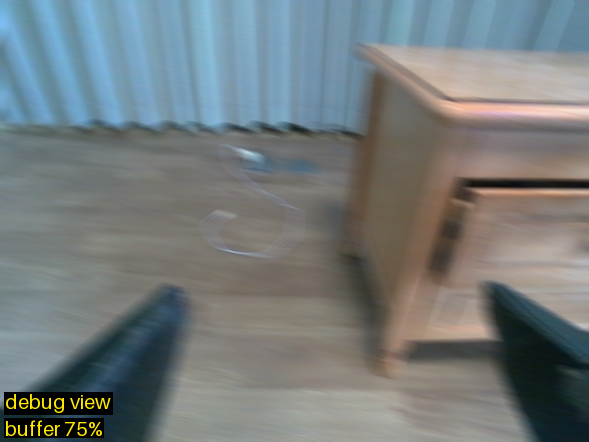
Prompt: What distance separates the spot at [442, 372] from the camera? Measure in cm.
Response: Approximately 70.6cm

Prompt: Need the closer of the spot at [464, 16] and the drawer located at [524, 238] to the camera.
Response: The drawer located at [524, 238]

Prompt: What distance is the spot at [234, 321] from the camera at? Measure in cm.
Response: Approximately 80.8cm

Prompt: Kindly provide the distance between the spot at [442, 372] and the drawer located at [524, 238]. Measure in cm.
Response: Approximately 33.6cm

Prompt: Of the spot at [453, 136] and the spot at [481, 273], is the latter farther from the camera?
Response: Yes

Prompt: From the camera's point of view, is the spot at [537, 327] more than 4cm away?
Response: Yes

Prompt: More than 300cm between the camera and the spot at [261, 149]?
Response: No

